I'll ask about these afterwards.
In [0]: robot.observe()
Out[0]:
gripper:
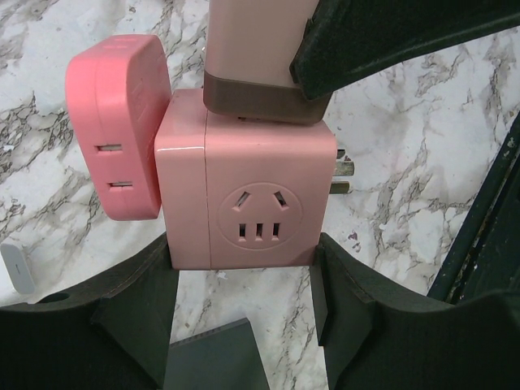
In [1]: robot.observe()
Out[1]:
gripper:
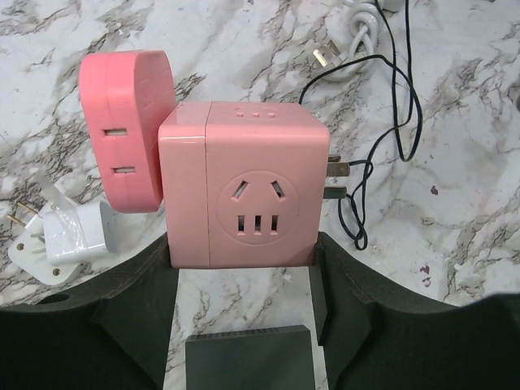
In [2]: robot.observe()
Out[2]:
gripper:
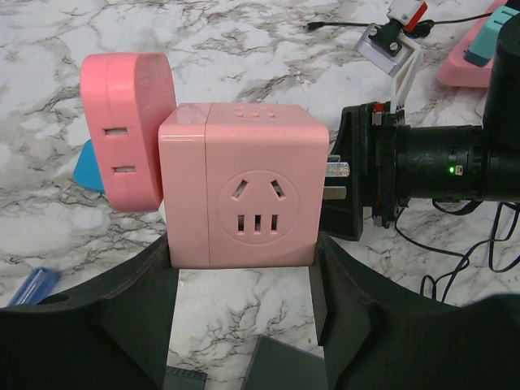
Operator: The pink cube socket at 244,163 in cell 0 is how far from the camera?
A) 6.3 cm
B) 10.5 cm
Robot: B)
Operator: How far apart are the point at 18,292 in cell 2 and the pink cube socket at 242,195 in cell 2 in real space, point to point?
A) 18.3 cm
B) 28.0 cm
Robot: B)
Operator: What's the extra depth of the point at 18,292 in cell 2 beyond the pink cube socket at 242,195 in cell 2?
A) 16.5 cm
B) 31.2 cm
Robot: A)
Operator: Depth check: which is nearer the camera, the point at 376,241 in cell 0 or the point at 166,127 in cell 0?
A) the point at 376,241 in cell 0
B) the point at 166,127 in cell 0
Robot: B)
